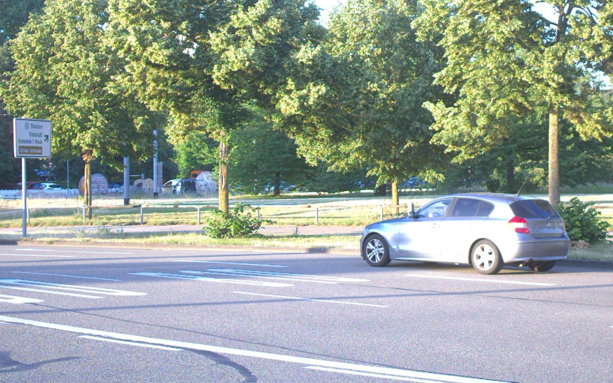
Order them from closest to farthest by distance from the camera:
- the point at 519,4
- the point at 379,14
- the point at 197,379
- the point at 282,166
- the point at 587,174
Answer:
the point at 197,379
the point at 519,4
the point at 379,14
the point at 587,174
the point at 282,166

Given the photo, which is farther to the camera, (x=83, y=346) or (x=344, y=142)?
(x=344, y=142)

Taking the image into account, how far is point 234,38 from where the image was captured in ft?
103

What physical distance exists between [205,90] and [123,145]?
12.4 meters

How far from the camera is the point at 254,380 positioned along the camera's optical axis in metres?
9.67

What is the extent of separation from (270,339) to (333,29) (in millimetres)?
22003

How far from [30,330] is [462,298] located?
6455mm

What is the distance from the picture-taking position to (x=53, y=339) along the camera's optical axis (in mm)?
12037

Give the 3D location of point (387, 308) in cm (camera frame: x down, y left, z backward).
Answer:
(144, -100, -1529)

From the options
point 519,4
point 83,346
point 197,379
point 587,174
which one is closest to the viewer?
point 197,379

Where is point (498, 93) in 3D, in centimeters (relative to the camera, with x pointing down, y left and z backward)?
(-210, -413, -2654)

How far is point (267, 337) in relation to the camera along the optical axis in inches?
485

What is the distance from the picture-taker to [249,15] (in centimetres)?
3198

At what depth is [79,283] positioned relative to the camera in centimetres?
1913

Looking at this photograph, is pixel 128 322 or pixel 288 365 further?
pixel 128 322

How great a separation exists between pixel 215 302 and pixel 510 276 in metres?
6.79

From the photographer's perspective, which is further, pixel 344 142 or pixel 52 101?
pixel 52 101

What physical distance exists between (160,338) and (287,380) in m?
2.79

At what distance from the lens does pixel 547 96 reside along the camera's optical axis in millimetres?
25472

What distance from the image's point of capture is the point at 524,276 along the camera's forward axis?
2089cm

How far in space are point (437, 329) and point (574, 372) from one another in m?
3.05

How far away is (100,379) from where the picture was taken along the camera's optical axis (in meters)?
9.48

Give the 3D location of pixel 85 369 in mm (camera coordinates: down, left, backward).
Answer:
(1452, 1809, -10142)
